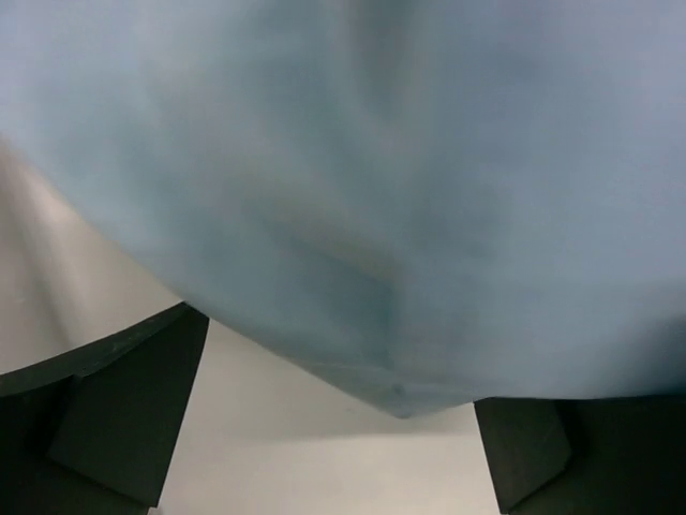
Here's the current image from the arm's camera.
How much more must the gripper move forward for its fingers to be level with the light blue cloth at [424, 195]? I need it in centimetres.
3.0 centimetres

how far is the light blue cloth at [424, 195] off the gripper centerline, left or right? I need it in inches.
1.3 inches to the right

